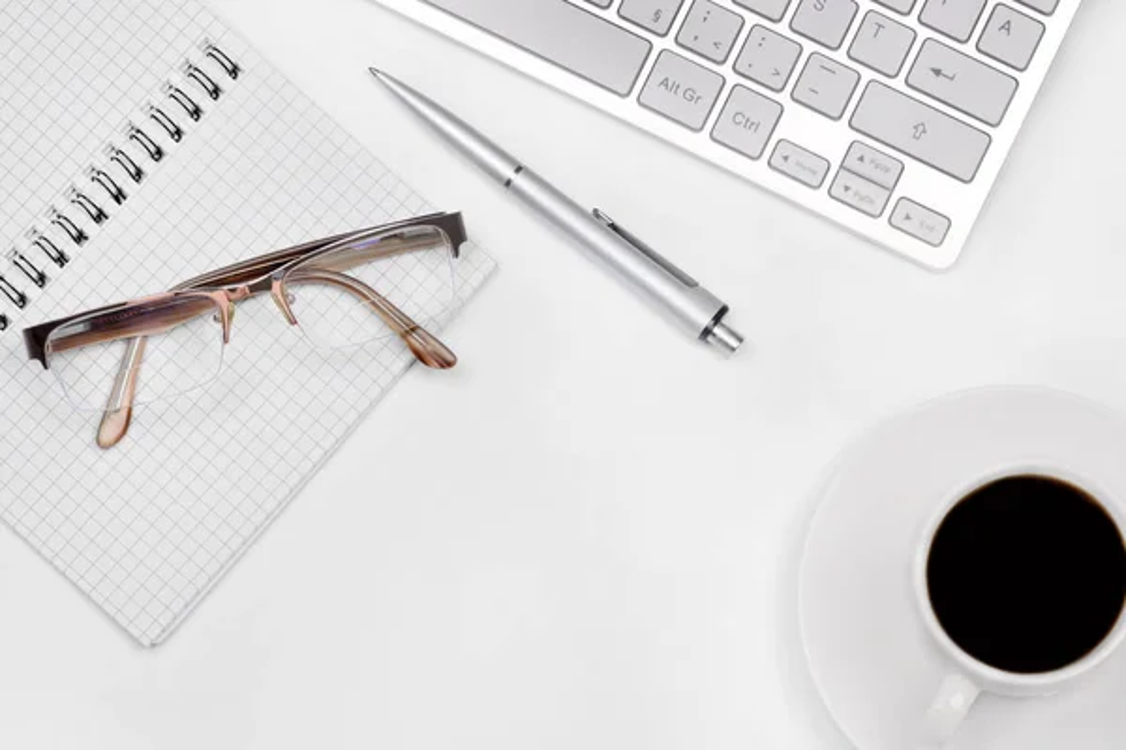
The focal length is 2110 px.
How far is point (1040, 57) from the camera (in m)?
0.60
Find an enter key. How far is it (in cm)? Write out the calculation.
Pixel: (961, 83)
Endpoints: (916, 60), (1008, 105)
Size in the image = √((1008 - 916)² + (105 - 60)²) = 102 px
True size ≈ 2.9 cm
Depth = focal length × true size / size in the image = 2110 × 2.9 / 102 = 60.0 cm
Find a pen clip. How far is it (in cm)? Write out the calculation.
Pixel: (644, 248)
Endpoints: (593, 210), (697, 285)
Size in the image = √((697 - 593)² + (285 - 210)²) = 128 px
True size ≈ 3.7 cm
Depth = focal length × true size / size in the image = 2110 × 3.7 / 128 = 61.0 cm
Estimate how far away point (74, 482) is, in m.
0.61
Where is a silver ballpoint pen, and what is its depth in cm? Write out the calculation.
Pixel: (582, 225)
Endpoints: (372, 68), (740, 342)
Size in the image = √((740 - 372)² + (342 - 68)²) = 459 px
True size ≈ 13.3 cm
Depth = focal length × true size / size in the image = 2110 × 13.3 / 459 = 61.1 cm
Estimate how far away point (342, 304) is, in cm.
61.9
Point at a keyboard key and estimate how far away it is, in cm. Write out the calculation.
Pixel: (920, 132)
Endpoints: (860, 102), (982, 160)
Size in the image = √((982 - 860)² + (160 - 102)²) = 135 px
True size ≈ 3.9 cm
Depth = focal length × true size / size in the image = 2110 × 3.9 / 135 = 61.0 cm
